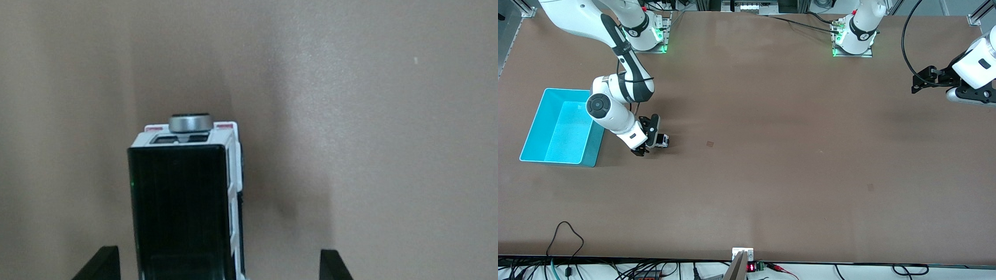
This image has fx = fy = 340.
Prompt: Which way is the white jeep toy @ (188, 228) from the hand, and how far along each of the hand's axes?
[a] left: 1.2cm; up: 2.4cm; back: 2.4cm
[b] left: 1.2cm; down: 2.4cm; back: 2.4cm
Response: [a]

